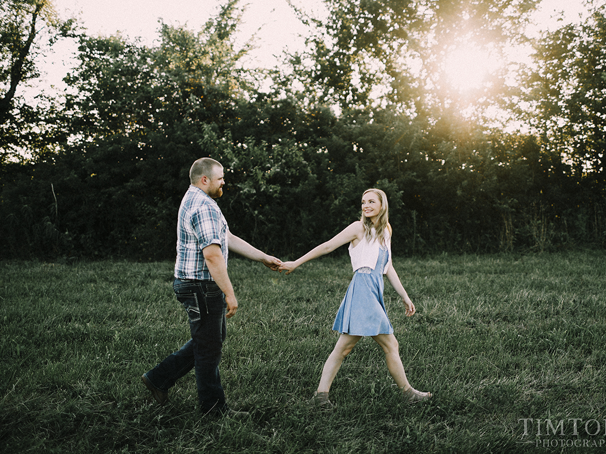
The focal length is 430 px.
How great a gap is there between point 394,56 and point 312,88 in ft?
24.1

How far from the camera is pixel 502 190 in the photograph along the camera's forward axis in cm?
1343

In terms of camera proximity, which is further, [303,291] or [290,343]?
[303,291]

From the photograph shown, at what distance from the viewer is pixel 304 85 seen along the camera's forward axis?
48.0ft

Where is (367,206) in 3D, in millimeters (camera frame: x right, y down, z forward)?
(553, -179, 3661)

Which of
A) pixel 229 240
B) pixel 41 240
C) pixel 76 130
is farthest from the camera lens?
pixel 76 130

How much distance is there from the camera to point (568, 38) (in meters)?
15.4

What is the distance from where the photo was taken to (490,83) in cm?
1593

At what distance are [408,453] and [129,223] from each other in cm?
1230

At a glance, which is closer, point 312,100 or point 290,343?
point 290,343

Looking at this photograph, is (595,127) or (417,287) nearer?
(417,287)

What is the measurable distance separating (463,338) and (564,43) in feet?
49.8

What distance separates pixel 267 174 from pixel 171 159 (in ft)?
10.7

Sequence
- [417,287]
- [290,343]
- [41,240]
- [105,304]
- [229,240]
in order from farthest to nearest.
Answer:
[41,240], [417,287], [105,304], [290,343], [229,240]

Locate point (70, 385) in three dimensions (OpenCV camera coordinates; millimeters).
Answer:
(-2061, 1400, 3796)

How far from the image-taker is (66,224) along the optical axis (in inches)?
521

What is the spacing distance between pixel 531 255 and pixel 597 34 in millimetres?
8780

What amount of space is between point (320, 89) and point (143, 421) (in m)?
13.1

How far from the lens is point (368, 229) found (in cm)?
368

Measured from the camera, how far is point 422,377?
4.13 m

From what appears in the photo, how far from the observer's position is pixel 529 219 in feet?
43.1

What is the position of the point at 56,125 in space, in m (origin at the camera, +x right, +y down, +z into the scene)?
(-9.20, -3.78, 16.01)

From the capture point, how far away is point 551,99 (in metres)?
14.6
